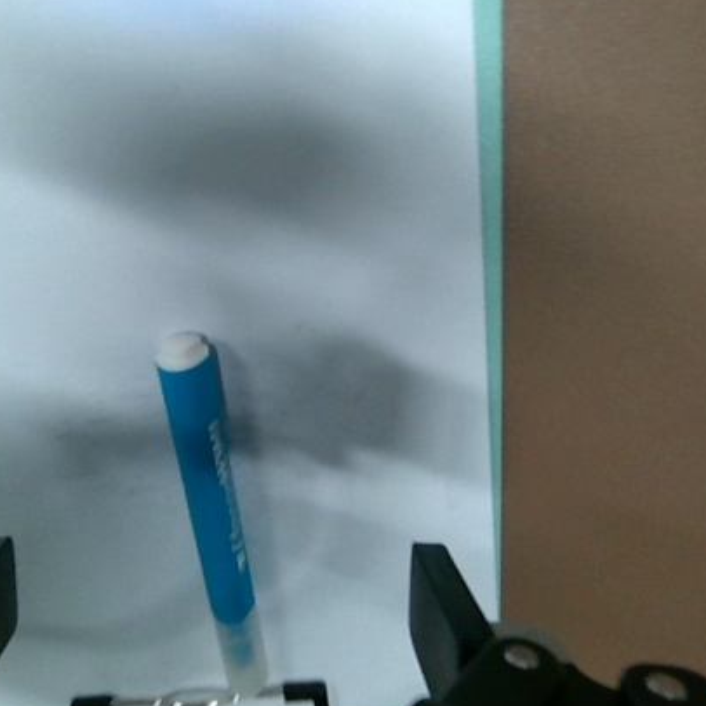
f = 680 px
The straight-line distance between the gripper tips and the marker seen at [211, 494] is 1.4 in.
